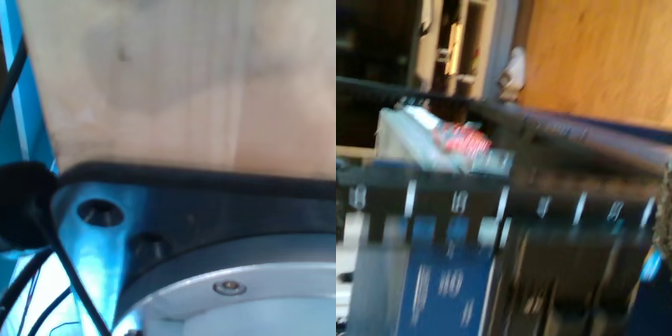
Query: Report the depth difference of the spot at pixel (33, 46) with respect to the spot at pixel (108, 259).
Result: approximately -1.6 in
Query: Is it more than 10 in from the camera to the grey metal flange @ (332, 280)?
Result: no
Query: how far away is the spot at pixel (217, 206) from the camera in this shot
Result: approximately 5.2 in
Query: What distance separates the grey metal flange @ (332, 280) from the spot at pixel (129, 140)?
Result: approximately 2.4 in
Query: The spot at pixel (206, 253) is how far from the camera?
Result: approximately 5.4 in
